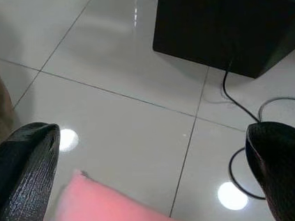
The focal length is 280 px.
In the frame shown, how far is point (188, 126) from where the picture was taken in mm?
846

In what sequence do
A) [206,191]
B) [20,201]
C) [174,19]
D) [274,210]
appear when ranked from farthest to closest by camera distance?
1. [174,19]
2. [206,191]
3. [274,210]
4. [20,201]

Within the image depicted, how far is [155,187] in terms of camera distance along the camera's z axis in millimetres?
746

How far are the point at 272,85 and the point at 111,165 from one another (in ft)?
1.900

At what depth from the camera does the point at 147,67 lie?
3.135 ft

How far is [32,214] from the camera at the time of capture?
0.075 m

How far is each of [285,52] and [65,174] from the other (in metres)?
0.785

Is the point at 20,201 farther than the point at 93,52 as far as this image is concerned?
No

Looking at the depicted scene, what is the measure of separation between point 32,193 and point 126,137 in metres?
0.745

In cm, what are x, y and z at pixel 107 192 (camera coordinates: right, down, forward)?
(-9.3, 18.5, 63.1)

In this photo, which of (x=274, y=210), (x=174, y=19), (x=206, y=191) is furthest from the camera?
(x=174, y=19)

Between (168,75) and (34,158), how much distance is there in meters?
0.883

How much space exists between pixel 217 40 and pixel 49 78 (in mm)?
549

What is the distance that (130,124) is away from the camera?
838mm

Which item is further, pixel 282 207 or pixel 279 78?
pixel 279 78

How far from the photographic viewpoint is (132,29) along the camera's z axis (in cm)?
105.3

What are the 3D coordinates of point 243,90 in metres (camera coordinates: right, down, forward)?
(0.304, -0.064, 0.927)

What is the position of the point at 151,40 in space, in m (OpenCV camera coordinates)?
(0.011, -0.253, 1.025)

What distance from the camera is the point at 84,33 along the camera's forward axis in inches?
40.57

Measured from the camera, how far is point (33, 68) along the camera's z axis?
931mm

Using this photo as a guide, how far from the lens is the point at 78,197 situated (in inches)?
24.26

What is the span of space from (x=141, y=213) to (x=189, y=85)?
461 millimetres

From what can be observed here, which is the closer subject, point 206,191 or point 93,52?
point 206,191
